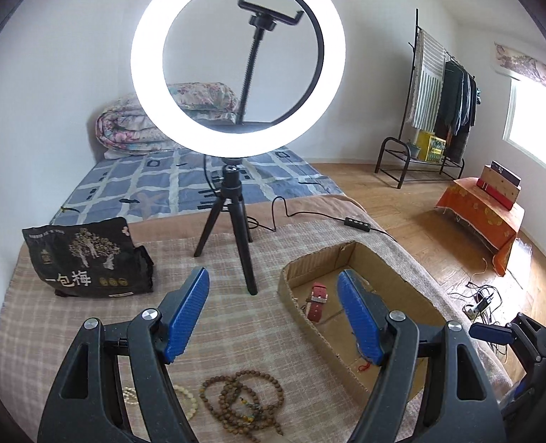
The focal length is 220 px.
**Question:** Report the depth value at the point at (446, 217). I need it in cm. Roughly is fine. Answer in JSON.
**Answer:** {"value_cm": 132}

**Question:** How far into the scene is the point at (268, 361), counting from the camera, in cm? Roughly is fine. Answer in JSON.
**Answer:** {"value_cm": 25}

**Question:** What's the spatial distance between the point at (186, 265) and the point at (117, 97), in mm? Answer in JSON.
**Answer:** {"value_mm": 1359}

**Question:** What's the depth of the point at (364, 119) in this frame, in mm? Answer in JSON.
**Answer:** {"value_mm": 1744}

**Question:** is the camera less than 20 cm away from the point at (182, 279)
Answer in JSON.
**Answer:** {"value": false}

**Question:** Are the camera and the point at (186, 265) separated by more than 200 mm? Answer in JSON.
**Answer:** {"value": true}

